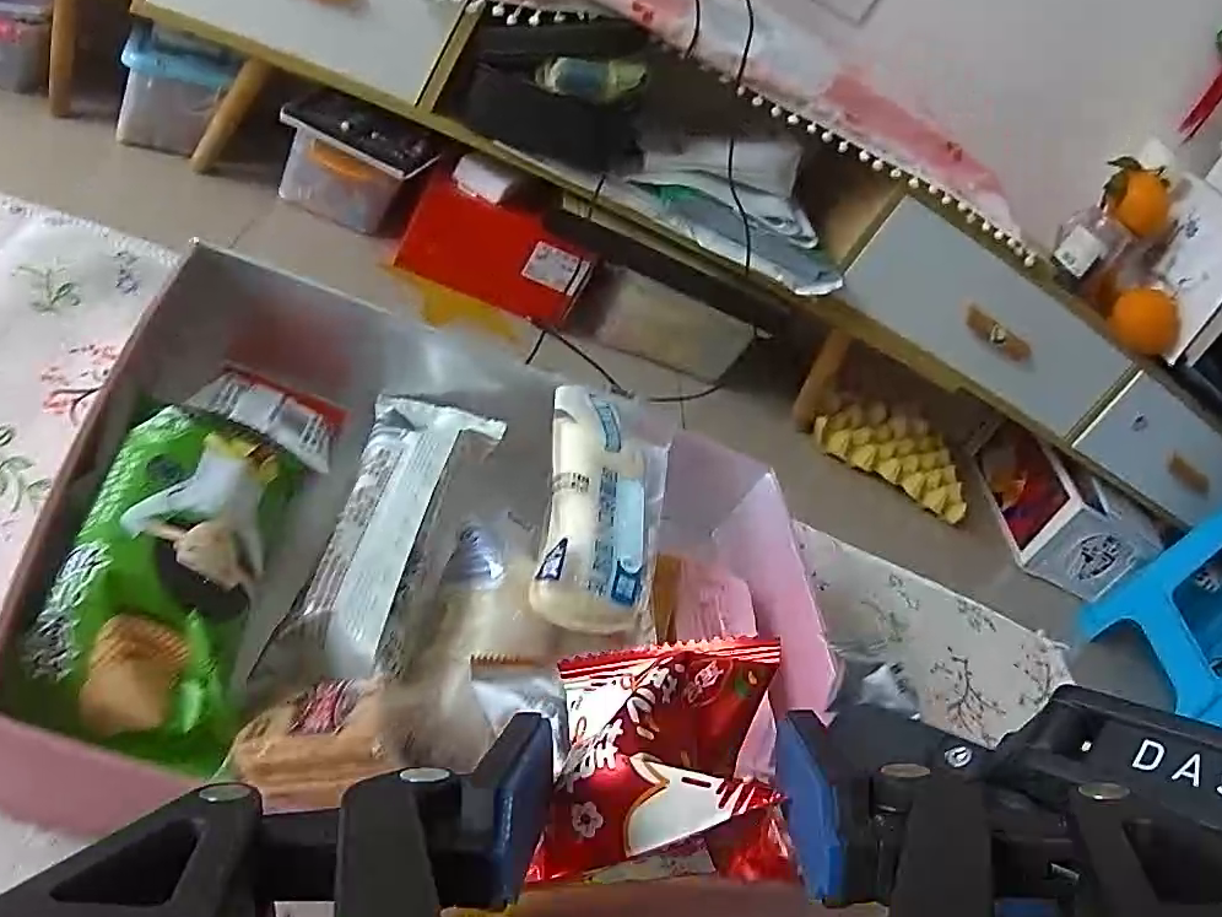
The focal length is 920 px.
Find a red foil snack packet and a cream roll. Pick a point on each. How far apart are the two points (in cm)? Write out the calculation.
Red foil snack packet: pixel (665, 769), depth ≈ 14.1 cm
Cream roll: pixel (591, 523), depth ≈ 29.6 cm
Offset across the image ≈ 4.5 cm
Depth offset = 29.6 − 14.1 = 15.5 cm
Distance = √(offset across the image² + depth offset²) = √(4.5² + 15.5²) = 16.1 cm
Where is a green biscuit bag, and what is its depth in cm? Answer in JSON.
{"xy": [150, 584], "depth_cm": 18.6}
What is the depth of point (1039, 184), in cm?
128.7
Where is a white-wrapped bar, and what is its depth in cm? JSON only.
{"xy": [395, 535], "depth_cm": 25.9}
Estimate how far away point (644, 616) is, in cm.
29.0
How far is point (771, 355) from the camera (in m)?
1.36
